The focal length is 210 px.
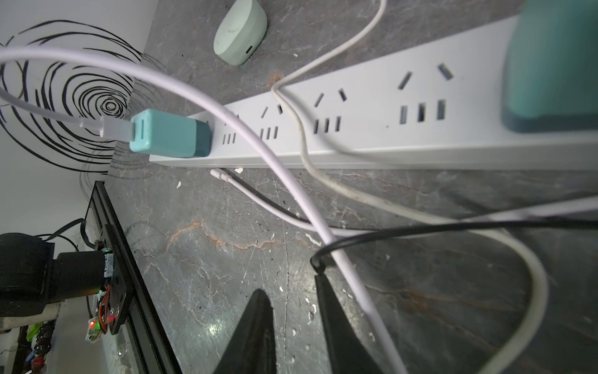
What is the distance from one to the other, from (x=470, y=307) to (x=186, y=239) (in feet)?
0.844

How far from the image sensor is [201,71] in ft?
1.037

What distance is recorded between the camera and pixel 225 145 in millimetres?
180

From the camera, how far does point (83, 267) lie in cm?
32.2

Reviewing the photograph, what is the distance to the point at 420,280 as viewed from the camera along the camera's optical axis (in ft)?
0.348

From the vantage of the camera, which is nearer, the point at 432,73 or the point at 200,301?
the point at 432,73

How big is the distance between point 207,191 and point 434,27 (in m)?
0.234

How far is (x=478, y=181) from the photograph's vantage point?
0.100 metres

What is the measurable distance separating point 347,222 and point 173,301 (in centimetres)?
22.7

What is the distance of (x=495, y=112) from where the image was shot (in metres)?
0.076

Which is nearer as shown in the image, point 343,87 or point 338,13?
point 343,87

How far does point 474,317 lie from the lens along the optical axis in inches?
3.65

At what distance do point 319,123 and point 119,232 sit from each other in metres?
0.453

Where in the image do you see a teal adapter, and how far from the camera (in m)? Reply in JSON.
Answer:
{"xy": [172, 133], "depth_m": 0.169}

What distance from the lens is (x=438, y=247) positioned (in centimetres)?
10.5

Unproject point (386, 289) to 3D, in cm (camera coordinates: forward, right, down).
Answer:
(11.3, 4.8, 5.2)

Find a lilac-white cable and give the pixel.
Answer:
(262, 144)

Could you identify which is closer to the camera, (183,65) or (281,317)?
(281,317)

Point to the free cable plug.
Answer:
(217, 173)

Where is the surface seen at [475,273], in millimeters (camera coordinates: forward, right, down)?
(95, 81, 38)
